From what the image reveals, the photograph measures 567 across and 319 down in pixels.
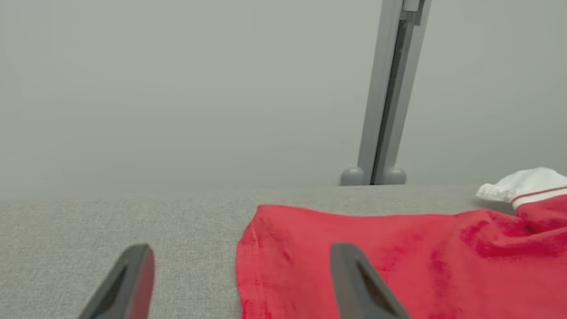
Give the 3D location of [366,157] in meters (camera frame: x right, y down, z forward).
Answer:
(0.145, -0.003, 0.795)

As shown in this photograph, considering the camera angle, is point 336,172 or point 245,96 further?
point 336,172

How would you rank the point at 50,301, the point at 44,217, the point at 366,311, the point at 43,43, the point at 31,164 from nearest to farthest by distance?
the point at 366,311, the point at 50,301, the point at 44,217, the point at 43,43, the point at 31,164

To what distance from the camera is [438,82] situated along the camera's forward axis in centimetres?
75.3

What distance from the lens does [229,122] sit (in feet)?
2.409

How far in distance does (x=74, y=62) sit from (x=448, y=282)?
61.3 cm

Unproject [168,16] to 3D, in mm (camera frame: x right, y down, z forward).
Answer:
(-166, -205, 661)

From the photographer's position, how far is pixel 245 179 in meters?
0.778

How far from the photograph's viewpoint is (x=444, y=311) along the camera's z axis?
261 millimetres

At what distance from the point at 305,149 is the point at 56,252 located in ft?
1.659

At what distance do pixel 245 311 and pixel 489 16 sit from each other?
647mm

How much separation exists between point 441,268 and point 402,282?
1.11 inches

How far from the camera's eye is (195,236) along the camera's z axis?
344 mm

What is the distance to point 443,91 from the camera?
0.758 m

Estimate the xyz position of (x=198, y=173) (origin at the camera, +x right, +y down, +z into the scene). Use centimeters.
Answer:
(-14.6, 2.4, 76.2)

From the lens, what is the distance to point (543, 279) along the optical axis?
0.984ft

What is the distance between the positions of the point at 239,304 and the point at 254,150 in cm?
50.2

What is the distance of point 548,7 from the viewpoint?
72.3 cm

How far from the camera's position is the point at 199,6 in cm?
66.2

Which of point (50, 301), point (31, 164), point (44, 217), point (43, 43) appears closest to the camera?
point (50, 301)

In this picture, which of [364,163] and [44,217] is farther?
[364,163]

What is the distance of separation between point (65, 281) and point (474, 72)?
0.687 metres

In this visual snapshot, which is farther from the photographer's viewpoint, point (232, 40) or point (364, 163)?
point (364, 163)
